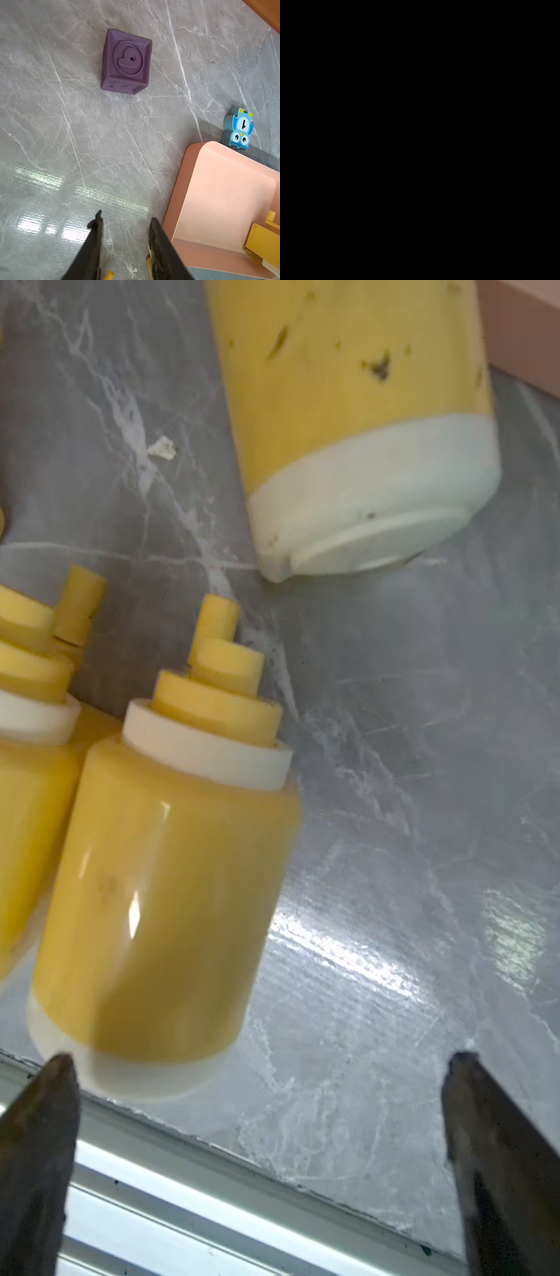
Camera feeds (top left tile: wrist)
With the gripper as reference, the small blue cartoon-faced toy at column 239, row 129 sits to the right.
